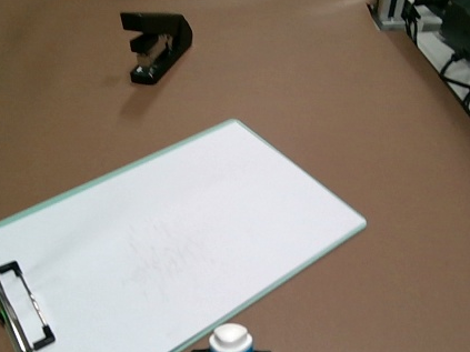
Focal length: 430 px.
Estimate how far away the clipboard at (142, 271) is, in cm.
38.1
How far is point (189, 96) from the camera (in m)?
0.567
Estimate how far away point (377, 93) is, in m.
0.572
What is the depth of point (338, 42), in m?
0.673
